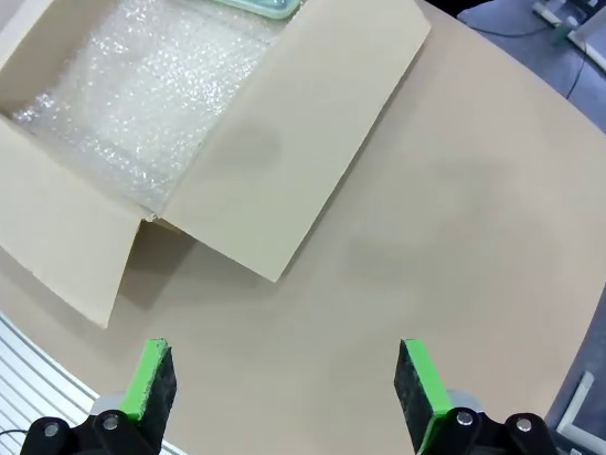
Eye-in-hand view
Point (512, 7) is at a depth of 1.44 metres.
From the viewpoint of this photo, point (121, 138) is 0.39 metres away.
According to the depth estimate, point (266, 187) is 0.34 metres from the camera.
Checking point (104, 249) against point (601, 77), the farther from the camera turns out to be point (601, 77).
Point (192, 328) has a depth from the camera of 0.38 metres.
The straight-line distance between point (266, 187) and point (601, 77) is 1.91 metres.
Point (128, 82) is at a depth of 0.40 metres.
